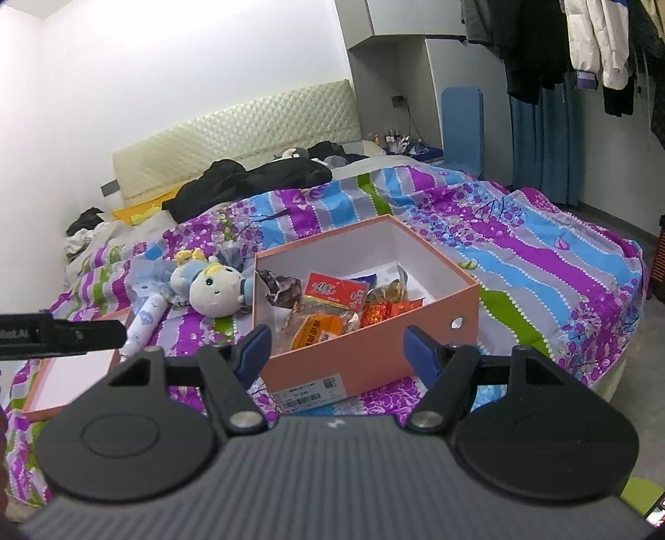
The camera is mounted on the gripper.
Judge whether the surface at x=173, y=76 lies more than 4 meters away from the camera.
[A] No
[B] Yes
-> A
Let me check the distance from the surface at x=150, y=358 to the surface at x=85, y=139.
[A] 1.61 meters
[B] 2.62 meters
-> B
Checking: how far is the surface at x=150, y=358 from my camera right now?
[A] 0.07 meters
[B] 0.16 meters
-> A
Taking depth into account, what's the distance between the surface at x=460, y=92 and the surface at x=362, y=143?
[A] 0.15 meters
[B] 1.56 meters
[C] 0.33 meters
[D] 0.72 meters
-> D
